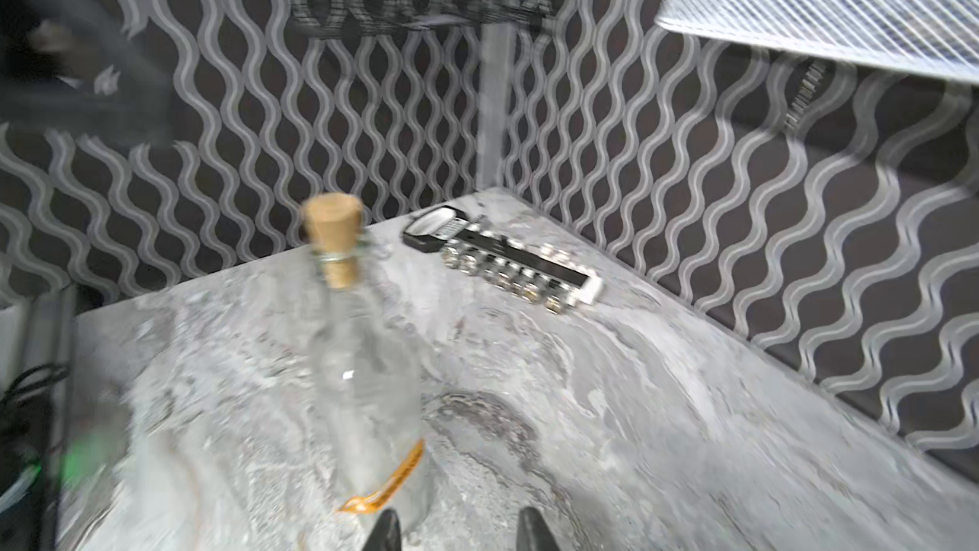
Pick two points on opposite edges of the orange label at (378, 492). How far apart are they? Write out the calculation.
True size ≈ 6.1 cm
Edge pixels: (354, 513), (423, 455)
Size in the image = √((423 − 354)² + (513 − 455)²) = 90 px
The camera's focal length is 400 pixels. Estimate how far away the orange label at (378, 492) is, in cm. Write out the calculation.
Distance = focal length × true size ÷ size in the image = 400 × 6.1 ÷ 90 = 27.1 cm
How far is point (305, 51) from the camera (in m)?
0.57
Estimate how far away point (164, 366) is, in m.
0.46
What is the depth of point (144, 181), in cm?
54.1
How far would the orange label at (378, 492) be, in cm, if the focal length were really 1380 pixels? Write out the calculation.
Distance = focal length × true size ÷ size in the image = 1380 × 6.1 ÷ 90 = 93.5 cm
